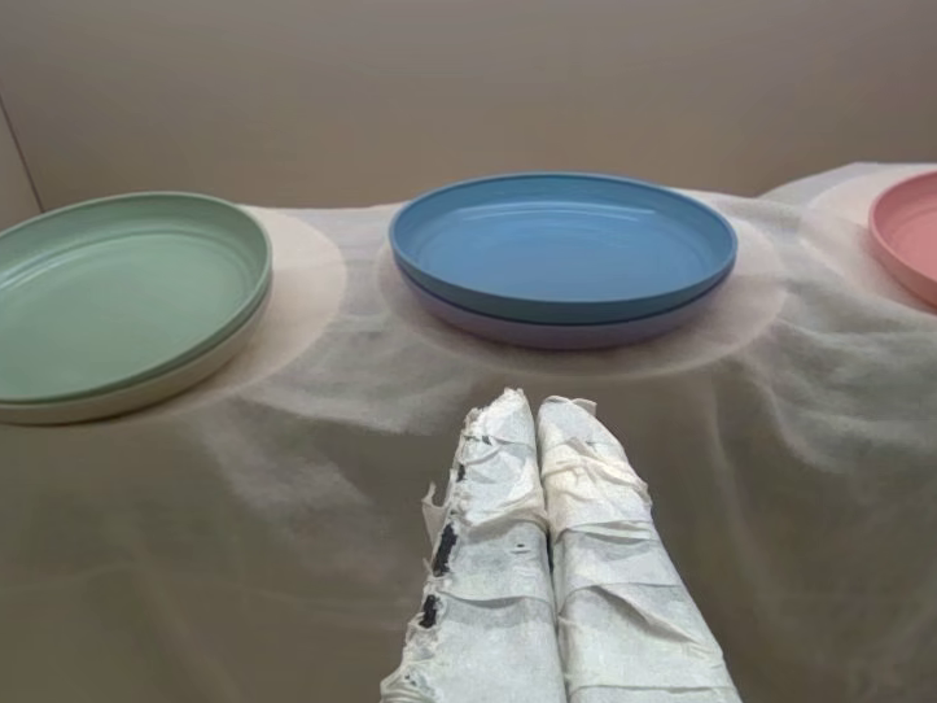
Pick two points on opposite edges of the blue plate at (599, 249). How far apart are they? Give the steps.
True size: about 19.3 cm
Edges: (393, 249), (735, 249)
Size in the image = 735 - 393 = 342 px
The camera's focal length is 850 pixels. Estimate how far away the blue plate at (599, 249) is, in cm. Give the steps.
Distance from the camera = focal length * true size / size in the image = 850 * 19.3 / 342 = 48.0 cm
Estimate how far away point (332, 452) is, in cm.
41.5
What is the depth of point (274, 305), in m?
0.475
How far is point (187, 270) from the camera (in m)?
0.488
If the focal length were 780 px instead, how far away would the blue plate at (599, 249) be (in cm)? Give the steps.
Distance from the camera = focal length * true size / size in the image = 780 * 19.3 / 342 = 44.0 cm
